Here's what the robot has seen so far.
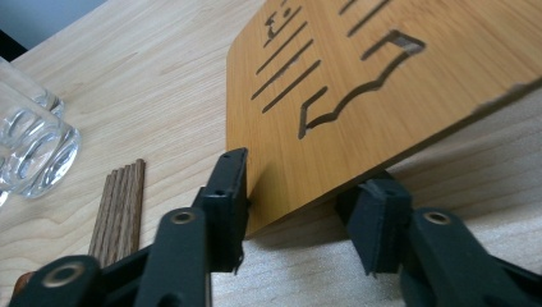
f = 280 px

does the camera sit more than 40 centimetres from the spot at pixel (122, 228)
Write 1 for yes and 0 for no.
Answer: 0
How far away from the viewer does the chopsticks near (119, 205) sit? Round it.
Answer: about 16 centimetres
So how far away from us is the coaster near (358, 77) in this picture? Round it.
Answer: about 8 centimetres
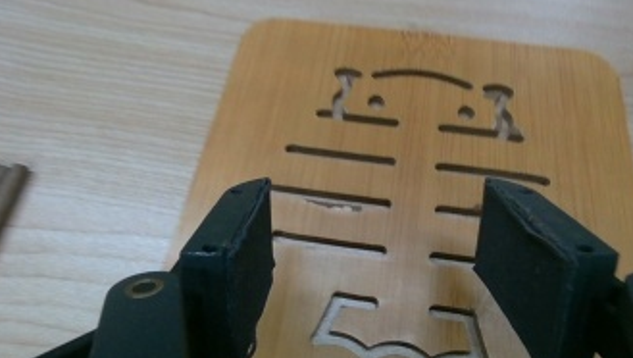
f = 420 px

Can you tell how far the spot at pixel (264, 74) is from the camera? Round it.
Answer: about 15 centimetres
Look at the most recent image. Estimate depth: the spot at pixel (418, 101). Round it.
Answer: about 15 centimetres
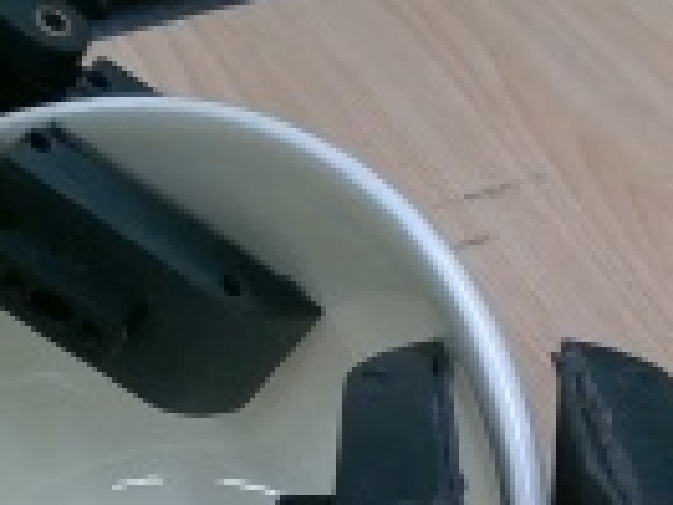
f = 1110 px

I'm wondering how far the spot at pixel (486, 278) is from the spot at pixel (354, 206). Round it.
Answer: about 23 centimetres
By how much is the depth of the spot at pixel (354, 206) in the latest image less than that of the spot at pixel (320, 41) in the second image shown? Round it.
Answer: 4 centimetres
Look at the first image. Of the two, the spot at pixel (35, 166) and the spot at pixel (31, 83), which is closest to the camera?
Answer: the spot at pixel (35, 166)
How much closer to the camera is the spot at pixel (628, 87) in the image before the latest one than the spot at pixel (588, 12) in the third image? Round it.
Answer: 31 centimetres
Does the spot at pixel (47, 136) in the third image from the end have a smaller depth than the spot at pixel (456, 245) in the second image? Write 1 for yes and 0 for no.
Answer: 0
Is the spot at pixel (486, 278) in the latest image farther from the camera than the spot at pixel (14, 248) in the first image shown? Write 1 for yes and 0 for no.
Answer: 1
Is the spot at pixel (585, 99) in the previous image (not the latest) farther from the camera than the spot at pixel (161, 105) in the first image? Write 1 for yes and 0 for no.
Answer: 0
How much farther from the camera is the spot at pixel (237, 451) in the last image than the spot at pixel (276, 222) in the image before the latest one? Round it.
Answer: 4 centimetres
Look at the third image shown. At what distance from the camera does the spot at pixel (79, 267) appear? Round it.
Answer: about 13 centimetres
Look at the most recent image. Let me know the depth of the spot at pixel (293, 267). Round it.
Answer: about 14 centimetres
